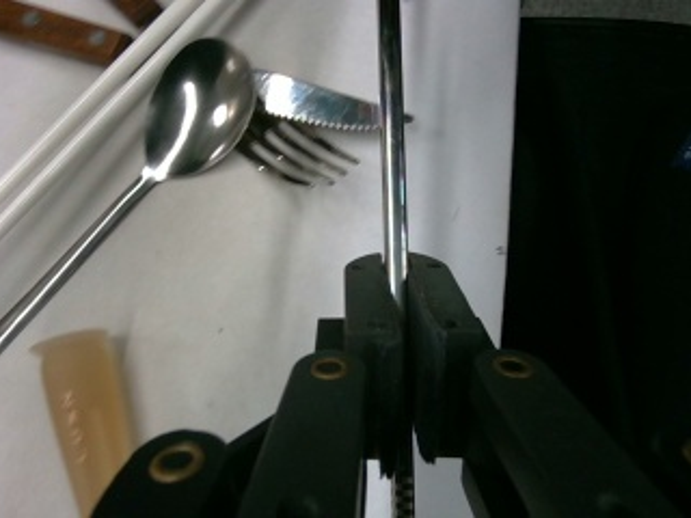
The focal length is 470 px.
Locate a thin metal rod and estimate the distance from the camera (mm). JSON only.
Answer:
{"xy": [391, 139], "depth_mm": 100}

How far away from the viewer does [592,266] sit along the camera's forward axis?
20.7cm

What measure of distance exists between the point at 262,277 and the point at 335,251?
0.085 ft

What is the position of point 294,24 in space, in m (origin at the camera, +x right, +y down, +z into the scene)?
(-0.020, -0.092, 0.183)

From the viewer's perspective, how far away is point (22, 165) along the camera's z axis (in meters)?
0.164

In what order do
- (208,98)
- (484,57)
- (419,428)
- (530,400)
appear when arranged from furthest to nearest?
(484,57), (208,98), (419,428), (530,400)

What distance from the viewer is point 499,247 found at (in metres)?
0.158

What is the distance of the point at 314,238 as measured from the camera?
0.160 m

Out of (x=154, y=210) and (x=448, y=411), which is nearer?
(x=448, y=411)

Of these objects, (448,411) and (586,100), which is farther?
(586,100)

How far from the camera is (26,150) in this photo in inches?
6.77

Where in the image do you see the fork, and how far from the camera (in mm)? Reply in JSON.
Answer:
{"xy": [296, 152], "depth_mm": 164}

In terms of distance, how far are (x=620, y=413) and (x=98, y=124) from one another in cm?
23.0

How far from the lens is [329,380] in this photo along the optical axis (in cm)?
6.8

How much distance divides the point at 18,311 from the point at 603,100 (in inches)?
10.89

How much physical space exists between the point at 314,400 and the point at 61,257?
135 millimetres

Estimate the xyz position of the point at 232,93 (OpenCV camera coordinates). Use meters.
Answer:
(-0.037, -0.053, 0.152)

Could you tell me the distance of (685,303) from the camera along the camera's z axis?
18.6 centimetres

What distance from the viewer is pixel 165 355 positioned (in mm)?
151

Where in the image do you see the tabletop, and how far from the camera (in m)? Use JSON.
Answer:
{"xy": [221, 281], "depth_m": 0.157}
